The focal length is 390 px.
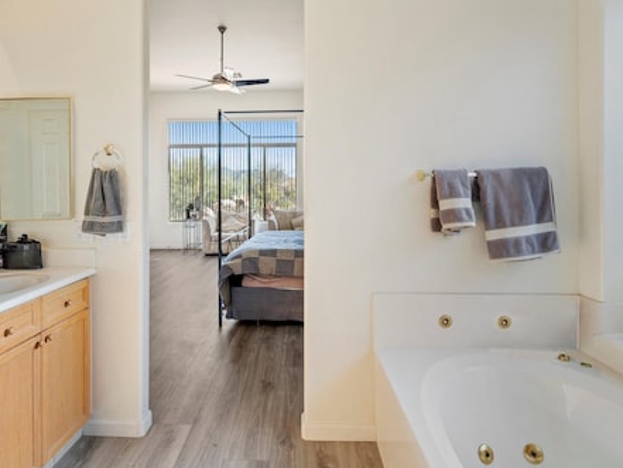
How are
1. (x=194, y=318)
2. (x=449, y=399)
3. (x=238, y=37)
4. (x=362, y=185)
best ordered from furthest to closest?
(x=238, y=37) → (x=194, y=318) → (x=362, y=185) → (x=449, y=399)

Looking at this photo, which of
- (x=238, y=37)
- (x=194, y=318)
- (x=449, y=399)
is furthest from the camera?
(x=238, y=37)

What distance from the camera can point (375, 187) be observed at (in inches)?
79.4

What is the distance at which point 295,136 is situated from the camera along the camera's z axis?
7.03m

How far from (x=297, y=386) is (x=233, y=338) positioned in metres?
0.99

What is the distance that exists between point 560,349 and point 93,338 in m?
2.37

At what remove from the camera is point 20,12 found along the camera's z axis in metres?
1.91

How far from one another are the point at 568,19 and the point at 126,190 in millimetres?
2407

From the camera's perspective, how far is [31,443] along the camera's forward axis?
1.59m

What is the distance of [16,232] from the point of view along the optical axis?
2017mm

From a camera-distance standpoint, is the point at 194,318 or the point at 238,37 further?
the point at 238,37

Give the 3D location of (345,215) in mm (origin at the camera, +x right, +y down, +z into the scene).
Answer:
(168, -101, 2031)

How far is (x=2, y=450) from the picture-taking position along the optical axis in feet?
4.69

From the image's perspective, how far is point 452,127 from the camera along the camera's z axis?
199 cm

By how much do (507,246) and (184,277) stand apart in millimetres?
4645

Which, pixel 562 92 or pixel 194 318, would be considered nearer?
pixel 562 92

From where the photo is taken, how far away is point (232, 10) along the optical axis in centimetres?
406

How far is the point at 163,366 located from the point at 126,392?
82 centimetres

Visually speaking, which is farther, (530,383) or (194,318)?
(194,318)

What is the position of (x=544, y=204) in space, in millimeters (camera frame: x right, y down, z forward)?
(1095, -148, 1920)

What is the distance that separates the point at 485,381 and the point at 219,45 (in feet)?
16.5

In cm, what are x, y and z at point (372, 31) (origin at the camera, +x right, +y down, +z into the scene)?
(30, -103, 195)

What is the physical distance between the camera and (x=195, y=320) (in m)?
3.87
